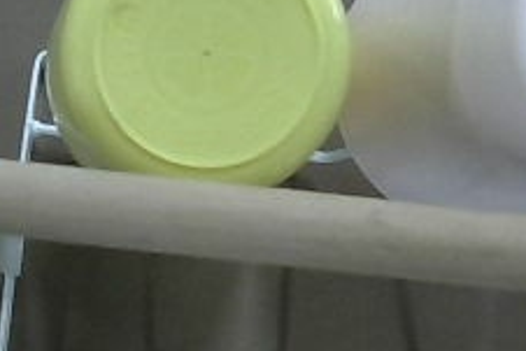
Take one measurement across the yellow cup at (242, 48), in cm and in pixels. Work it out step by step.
Physical size ≈ 5.8 cm
Edge pixels: (53, 29), (347, 59)
Size in the image = √((347 - 53)² + (59 - 29)²) = 296 px
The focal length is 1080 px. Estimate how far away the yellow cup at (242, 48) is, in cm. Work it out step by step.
Distance = focal length × physical size / size in the image = 1080 × 5.8 / 296 = 21.2 cm
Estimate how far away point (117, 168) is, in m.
0.210
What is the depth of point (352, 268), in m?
0.188
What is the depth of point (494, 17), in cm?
21.8
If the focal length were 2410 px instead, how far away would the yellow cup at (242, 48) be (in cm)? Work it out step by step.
Distance = focal length × physical size / size in the image = 2410 × 5.8 / 296 = 47.2 cm
